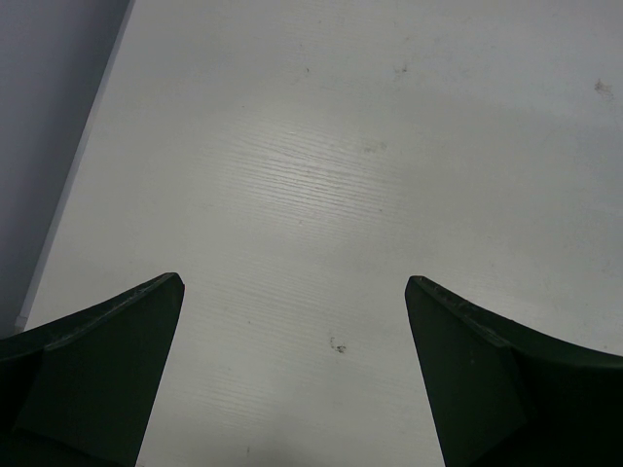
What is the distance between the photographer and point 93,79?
396 mm

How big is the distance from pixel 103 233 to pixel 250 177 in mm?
146

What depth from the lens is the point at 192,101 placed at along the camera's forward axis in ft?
1.203

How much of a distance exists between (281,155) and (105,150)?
0.170 metres

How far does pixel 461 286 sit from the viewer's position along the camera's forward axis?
0.337 m

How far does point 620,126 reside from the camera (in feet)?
1.165

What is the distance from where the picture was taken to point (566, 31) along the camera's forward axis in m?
0.370

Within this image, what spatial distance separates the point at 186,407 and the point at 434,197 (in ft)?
0.948

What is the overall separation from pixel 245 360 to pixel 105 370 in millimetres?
249

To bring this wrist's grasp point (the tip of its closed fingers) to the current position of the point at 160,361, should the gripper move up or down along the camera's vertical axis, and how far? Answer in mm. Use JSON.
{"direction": "down", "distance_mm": 24}

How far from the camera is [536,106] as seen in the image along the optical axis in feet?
1.179

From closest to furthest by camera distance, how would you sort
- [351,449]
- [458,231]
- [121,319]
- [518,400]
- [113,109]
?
[518,400], [121,319], [351,449], [458,231], [113,109]

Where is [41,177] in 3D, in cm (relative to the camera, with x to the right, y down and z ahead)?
(-26.5, -6.2, 37.4)

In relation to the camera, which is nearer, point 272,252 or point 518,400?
point 518,400

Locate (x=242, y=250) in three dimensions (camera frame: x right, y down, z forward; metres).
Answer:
(-0.059, 0.010, 0.346)

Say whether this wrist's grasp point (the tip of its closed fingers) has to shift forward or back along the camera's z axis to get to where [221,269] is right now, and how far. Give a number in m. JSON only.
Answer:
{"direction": "forward", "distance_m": 0.194}

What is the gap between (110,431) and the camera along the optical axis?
9.7 cm

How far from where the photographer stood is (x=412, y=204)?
348 mm

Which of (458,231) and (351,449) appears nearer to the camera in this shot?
(351,449)

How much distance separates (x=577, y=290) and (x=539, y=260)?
4.2 cm

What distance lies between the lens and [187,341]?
1.101 ft

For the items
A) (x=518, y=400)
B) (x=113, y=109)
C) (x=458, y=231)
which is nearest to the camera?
(x=518, y=400)

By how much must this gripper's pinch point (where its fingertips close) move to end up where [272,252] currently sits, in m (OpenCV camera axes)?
(-0.027, -0.006, 0.195)

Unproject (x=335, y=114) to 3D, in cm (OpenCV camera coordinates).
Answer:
(2.6, -12.0, 36.2)

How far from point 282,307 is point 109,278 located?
0.161 metres

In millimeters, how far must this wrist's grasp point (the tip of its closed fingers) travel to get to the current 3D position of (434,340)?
57
